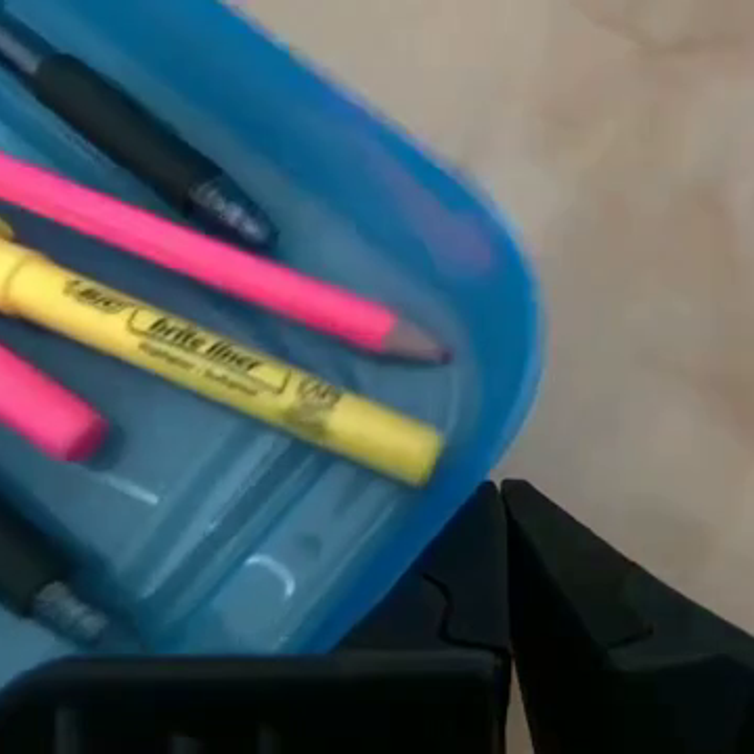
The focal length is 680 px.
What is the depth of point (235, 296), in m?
0.11
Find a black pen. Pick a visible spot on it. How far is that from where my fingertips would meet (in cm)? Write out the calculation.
Where the fingertips would meet: pixel (491, 502), depth ≈ 11.0 cm
Black pen: pixel (103, 114), depth ≈ 11.8 cm
Ahead = object depth - fingertip depth = 11.8 - 11.0 = 0.8 cm
Right of the fingertips ≈ -6.7 cm
Down from the fingertips ≈ -6.6 cm
Straight-line distance = √(ahead² + right² + down²) = √(0.8² + (-6.7)² + (-6.6)²) = 9.4 cm
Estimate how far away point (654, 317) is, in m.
0.12
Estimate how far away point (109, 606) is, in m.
0.10
